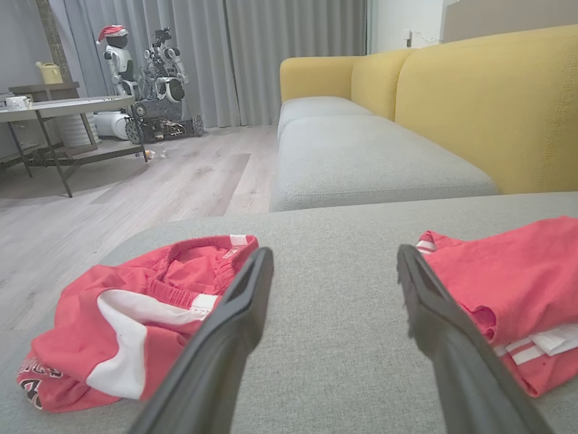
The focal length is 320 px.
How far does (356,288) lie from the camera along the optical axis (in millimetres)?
328

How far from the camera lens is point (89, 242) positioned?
1.359m

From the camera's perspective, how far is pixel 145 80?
10.994 ft

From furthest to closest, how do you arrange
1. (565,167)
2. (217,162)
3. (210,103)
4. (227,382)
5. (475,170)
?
(210,103), (217,162), (475,170), (565,167), (227,382)

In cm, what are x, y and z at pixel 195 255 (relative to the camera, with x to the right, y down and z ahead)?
(-10.3, 4.3, 37.5)

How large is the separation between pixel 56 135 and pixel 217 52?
170.0cm

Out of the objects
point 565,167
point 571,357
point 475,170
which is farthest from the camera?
point 475,170

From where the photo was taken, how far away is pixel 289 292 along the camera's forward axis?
336 millimetres

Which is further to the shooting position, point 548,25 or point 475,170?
point 548,25

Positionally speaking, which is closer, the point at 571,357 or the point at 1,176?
the point at 571,357

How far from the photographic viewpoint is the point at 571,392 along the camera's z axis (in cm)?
20.4

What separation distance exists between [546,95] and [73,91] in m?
3.288

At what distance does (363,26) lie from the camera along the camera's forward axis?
11.171 feet

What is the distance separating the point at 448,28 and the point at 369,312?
6.343 feet

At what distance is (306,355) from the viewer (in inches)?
10.38

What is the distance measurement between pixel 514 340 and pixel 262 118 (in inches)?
150.23

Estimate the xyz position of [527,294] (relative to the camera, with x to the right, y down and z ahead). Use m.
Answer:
(0.192, 0.062, 0.233)

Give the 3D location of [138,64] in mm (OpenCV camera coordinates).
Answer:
(-1527, -1554, 3519)

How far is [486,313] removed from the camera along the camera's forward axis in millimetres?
229

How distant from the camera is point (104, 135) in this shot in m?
3.403

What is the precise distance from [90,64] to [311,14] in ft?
7.653

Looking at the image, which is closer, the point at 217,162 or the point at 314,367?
the point at 314,367

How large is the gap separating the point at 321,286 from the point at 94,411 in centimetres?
21.3
